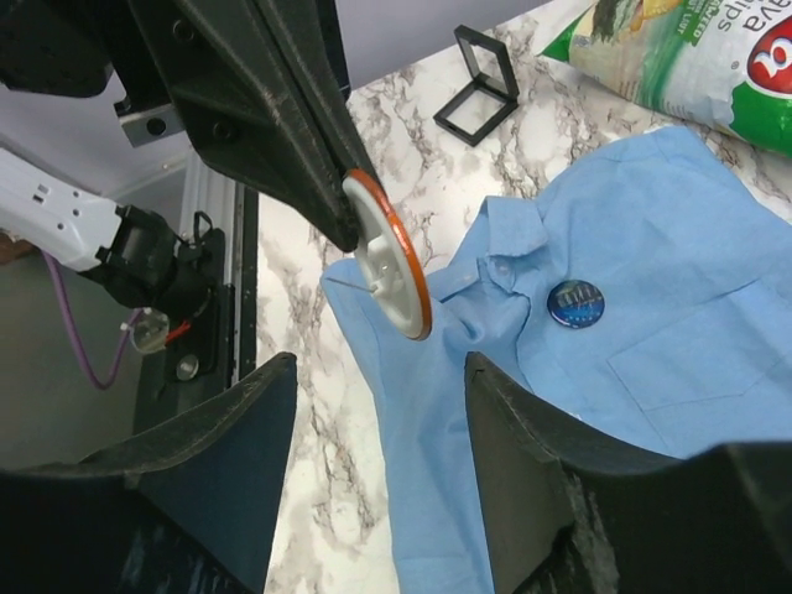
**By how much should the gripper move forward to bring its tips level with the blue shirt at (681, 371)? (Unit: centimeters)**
Roughly 9.4 cm.

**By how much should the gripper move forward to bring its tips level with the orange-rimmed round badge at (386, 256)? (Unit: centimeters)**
Roughly 0.6 cm.

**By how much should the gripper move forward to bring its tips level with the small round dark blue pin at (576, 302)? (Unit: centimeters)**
Roughly 16.9 cm.

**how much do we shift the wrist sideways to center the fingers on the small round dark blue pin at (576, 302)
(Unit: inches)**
5.9 in right, more or less.

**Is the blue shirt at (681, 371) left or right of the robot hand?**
Right, judging by the image.

